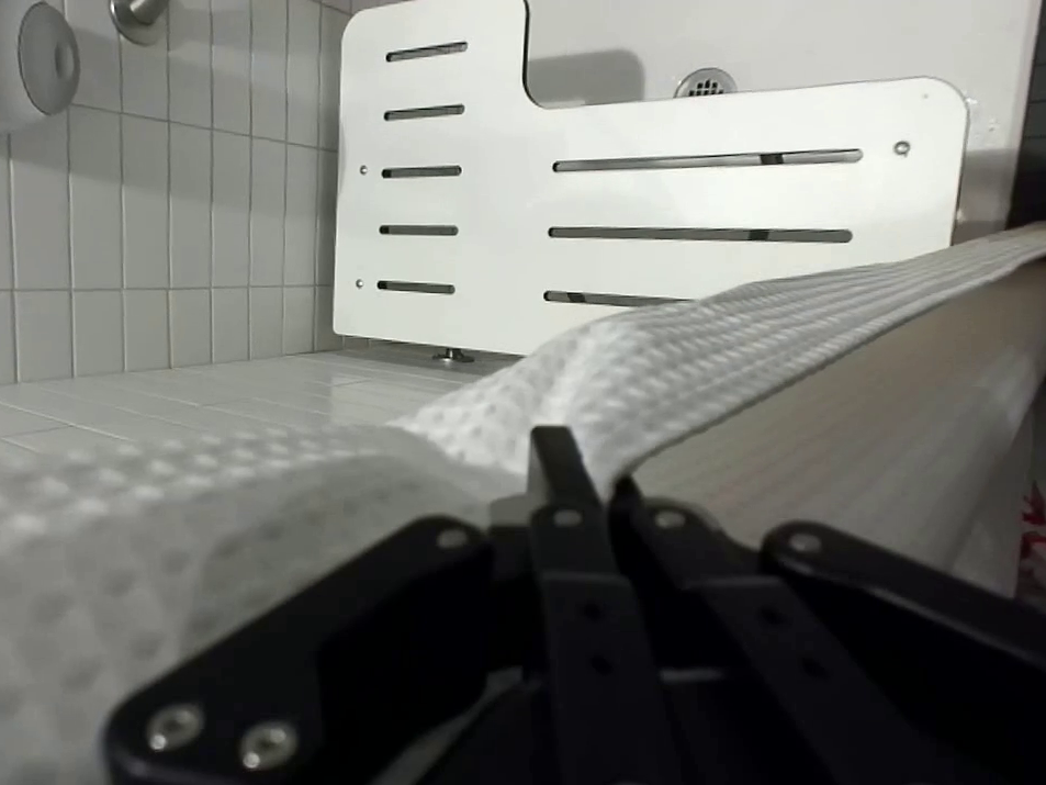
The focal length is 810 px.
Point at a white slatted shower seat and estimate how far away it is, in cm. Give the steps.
Location: (521, 204)
Endpoints: (340, 170), (956, 191)
Size in the image = sqrt((956 - 340)^2 + (191 - 170)^2) = 616 px
Actual size: about 88.5 cm
Distance from the camera = focal length * actual size / size in the image = 810 * 88.5 / 616 = 116.4 cm
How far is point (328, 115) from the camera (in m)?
1.364
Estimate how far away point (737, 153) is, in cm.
98.5
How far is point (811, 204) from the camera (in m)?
0.944
